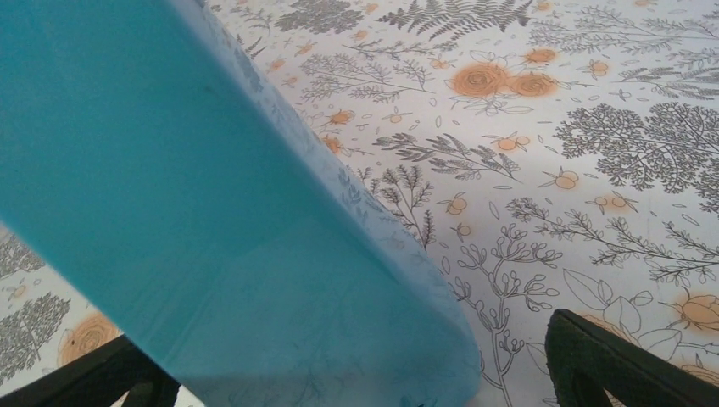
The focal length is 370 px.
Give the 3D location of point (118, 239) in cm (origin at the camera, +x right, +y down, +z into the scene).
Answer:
(-4.0, 0.5, 6.0)

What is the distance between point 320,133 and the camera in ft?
1.00

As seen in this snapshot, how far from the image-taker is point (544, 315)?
18.2cm

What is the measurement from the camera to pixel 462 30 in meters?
0.35

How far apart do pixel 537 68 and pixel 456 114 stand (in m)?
0.08

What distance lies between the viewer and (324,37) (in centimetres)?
40.3

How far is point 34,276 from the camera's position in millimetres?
280

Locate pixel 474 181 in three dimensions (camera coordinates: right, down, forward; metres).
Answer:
(0.075, -0.016, 0.241)

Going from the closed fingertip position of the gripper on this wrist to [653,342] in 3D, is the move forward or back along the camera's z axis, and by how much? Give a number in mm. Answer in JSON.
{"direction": "forward", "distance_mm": 69}

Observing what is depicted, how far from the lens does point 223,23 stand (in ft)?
1.61

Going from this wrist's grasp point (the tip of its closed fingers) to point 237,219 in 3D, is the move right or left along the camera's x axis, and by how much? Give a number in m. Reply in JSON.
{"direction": "left", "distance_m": 0.024}

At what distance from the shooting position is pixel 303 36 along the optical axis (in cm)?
41.5

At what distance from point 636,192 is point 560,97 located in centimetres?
9.5

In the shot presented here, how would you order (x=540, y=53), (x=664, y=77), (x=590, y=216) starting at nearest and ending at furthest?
(x=590, y=216), (x=664, y=77), (x=540, y=53)

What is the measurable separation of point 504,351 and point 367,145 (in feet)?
0.57

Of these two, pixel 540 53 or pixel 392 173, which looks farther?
pixel 540 53

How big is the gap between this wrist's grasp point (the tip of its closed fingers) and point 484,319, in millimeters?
114

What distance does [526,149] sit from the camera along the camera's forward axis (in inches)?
9.72

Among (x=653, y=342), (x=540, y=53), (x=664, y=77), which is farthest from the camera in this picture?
(x=540, y=53)

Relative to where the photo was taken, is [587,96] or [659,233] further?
[587,96]

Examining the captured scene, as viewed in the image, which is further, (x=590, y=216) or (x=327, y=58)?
(x=327, y=58)

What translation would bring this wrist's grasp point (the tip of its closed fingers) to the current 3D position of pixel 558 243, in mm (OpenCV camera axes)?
(108, -13, 107)

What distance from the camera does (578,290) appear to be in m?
0.18

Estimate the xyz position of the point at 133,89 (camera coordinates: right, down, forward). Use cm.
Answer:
(-3.3, -1.7, 5.3)

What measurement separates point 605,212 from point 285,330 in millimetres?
205

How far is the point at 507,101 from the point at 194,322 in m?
0.27

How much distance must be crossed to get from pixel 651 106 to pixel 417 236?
185 mm
